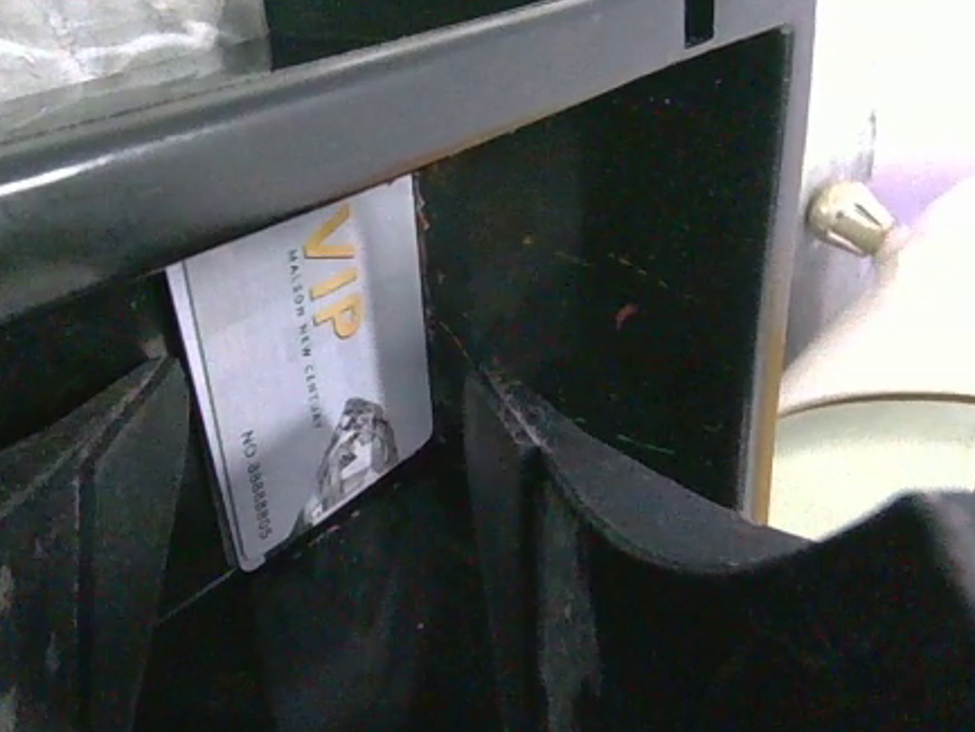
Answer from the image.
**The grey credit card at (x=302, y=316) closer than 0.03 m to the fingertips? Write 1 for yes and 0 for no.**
1

